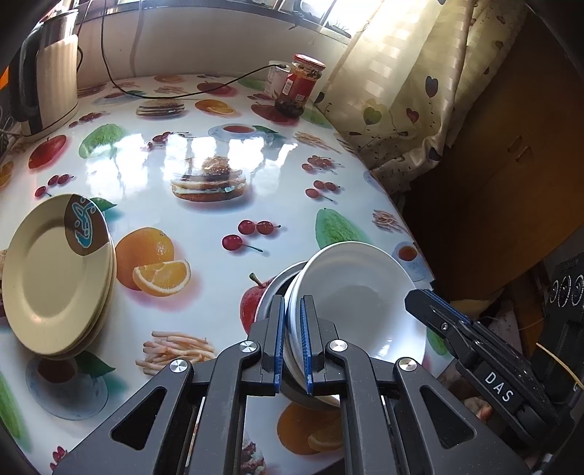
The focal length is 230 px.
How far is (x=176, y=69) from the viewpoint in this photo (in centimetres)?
38.1

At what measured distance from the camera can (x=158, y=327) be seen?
0.152m

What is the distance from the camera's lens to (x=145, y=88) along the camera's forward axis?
320 mm

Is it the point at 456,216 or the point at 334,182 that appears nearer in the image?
the point at 334,182

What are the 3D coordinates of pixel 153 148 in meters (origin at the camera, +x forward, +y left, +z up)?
(0.243, 0.186, 0.132)

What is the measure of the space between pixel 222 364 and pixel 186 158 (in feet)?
0.878

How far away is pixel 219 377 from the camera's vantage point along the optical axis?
60 mm

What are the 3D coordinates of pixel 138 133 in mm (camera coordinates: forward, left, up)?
(247, 227, 168)

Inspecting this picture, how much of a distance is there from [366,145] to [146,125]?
527 mm

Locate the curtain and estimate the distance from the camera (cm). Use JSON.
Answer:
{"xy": [420, 91], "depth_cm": 45.1}

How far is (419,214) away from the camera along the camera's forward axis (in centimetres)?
90.4

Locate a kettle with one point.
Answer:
(51, 73)

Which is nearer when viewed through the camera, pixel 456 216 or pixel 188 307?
pixel 188 307

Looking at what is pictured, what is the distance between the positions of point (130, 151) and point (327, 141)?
35.0 centimetres

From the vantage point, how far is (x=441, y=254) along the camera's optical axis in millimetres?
851

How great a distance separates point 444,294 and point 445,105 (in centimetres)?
82.4

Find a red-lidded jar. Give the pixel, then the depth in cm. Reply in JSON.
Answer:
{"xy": [301, 86], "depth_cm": 35.8}

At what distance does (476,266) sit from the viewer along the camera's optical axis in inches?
28.18

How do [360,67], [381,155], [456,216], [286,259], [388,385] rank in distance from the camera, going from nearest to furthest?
[388,385] → [286,259] → [360,67] → [381,155] → [456,216]

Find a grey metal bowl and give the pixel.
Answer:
[272,292]

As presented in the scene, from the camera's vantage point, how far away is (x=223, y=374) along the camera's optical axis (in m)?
0.062

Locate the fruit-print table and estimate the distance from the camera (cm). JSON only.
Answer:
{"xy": [204, 154], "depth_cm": 27.1}

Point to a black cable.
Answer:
(189, 94)
